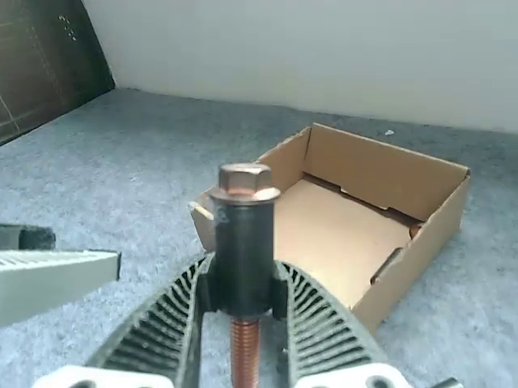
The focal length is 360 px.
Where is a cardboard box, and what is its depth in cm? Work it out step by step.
Location: (357, 190)
Endpoints: (280, 144), (431, 259)
Size in the image = √((431 - 280)² + (259 - 144)²) = 190 px
Real size ≈ 16.3 cm
Distance = focal length · real size / size in the image = 360 · 16.3 / 190 = 30.9 cm
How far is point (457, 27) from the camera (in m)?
0.36
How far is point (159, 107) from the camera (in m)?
0.61
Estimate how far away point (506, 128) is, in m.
0.39
